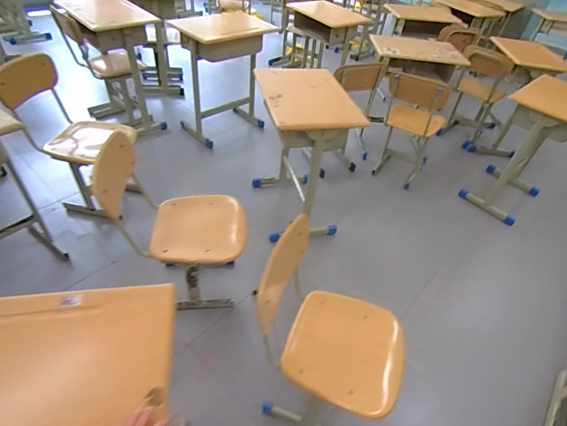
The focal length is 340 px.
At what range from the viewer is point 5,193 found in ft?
7.160

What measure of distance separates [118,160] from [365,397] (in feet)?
3.725

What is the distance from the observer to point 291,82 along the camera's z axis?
5.697ft

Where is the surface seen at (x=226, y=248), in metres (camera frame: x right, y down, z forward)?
(-0.241, 0.150, 1.460)

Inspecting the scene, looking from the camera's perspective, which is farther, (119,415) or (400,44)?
(400,44)

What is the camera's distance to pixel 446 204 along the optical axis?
8.141 ft

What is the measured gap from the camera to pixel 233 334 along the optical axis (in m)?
1.572

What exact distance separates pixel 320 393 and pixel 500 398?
0.970 metres

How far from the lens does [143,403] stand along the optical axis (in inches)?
24.75

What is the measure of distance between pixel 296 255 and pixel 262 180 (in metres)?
1.524

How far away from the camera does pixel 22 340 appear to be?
0.710 metres

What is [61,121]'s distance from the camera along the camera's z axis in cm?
207.6

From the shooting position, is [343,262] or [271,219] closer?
[343,262]

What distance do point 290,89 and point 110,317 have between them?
1.305m

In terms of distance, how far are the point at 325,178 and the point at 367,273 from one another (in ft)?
3.318

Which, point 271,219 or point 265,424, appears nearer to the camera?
point 265,424

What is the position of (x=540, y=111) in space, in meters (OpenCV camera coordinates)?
(1.448, -0.570, 1.879)

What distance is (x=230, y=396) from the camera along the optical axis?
1405 mm

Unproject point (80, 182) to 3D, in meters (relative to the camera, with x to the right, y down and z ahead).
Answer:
(-1.139, -0.171, 1.975)

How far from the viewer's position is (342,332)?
3.693 ft

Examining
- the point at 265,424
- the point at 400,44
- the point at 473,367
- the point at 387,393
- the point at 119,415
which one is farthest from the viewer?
the point at 400,44

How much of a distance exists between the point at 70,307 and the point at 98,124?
1.644 meters

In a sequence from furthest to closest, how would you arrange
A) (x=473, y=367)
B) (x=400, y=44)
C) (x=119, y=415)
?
(x=400, y=44)
(x=473, y=367)
(x=119, y=415)
